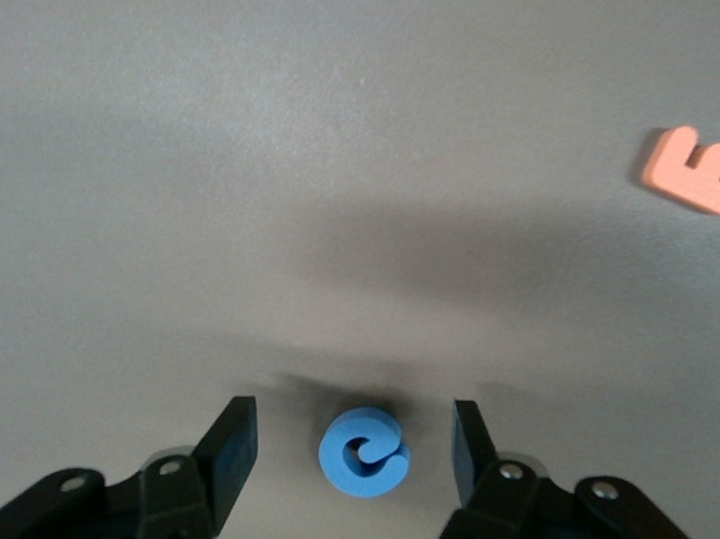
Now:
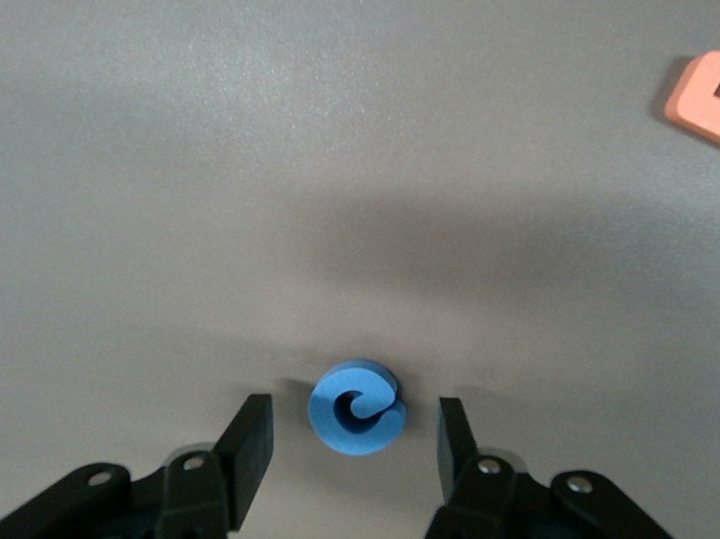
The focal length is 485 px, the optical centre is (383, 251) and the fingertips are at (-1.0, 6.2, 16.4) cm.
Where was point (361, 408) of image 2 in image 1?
[368, 453]
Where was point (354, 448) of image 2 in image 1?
[361, 490]
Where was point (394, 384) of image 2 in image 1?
[398, 430]
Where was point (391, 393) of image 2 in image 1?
[396, 440]
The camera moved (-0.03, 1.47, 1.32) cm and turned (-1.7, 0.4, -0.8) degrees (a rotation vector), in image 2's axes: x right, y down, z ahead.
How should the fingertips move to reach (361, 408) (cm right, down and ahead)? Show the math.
Match in image 1: (368, 453)
Lens distortion: small
With the camera's turn undone = (368, 453) rotated by (1.7, -0.4, 0.8) degrees = (362, 436)
Shift in y = 436 − 408 = 28 px
Pixels from centre = 436 − 251 = 185 px
Depth = (focal length × move down − pixels from centre × move ahead) / shift = (485 × 1.47 − 185 × 1.32) / 28 = (712.95 − 244.2) / 28 = 468.75 / 28 = 16.7 cm
Right of the camera = (x − centre x) × depth / focal length = (361 − 383) × 16.7 / 485 = -0.8 cm
Down from the camera = (y − centre y) × depth / focal length = (408 − 251) × 16.7 / 485 = 5.4 cm
Offset = (right, down, depth) − fingertips = (-0.8, 5.4, 16.7) − (-1.0, 6.2, 16.4) = (0.2, -0.8, 0.3) cm
Would closing now pinch that exact spot? yes
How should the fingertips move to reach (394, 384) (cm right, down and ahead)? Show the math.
Match in image 1: (398, 430)
Lens distortion: small
With the camera's turn undone = (398, 430) rotated by (1.7, -0.4, 0.8) degrees = (392, 414)
Shift in y = 414 − 384 = 30 px
Pixels from centre = 414 − 251 = 163 px
Depth = (focal length × move down − pixels from centre × move ahead) / shift = (485 × 1.47 − 163 × 1.32) / 30 = (712.95 − 215.16) / 30 = 497.79 / 30 = 16.6 cm
Right of the camera = (x − centre x) × depth / focal length = (394 − 383) × 16.6 / 485 = 0.4 cm
Down from the camera = (y − centre y) × depth / focal length = (384 − 251) × 16.6 / 485 = 4.6 cm
Offset = (right, down, depth) − fingertips = (0.4, 4.6, 16.6) − (-1.0, 6.2, 16.4) = (1.4, -1.6, 0.2) cm
Would closing now pinch that exact spot? maybe
